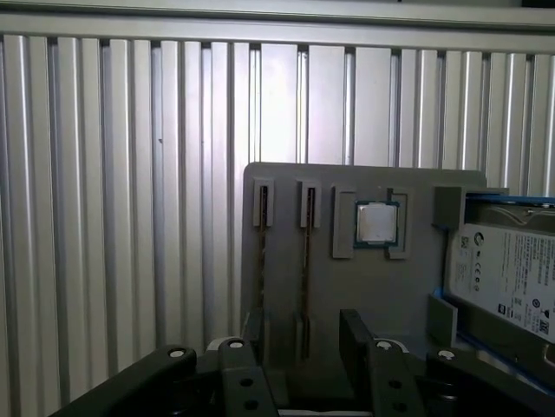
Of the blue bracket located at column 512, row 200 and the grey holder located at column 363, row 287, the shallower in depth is the blue bracket.
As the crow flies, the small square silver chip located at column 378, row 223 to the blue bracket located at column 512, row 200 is 92 mm.
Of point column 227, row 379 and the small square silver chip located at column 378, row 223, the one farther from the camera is the small square silver chip located at column 378, row 223.
